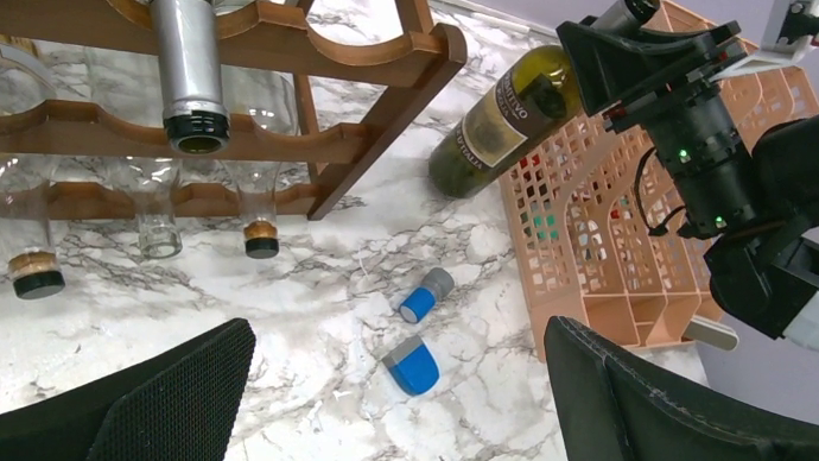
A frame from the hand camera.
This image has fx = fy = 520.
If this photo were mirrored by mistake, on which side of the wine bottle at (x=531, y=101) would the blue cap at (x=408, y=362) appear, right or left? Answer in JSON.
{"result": "right"}

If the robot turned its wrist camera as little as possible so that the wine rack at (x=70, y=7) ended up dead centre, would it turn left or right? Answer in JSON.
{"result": "left"}

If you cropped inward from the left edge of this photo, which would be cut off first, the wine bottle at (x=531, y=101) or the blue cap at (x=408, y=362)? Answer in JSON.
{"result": "the blue cap"}

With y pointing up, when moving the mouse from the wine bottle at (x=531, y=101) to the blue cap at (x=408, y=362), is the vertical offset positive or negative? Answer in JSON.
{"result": "negative"}

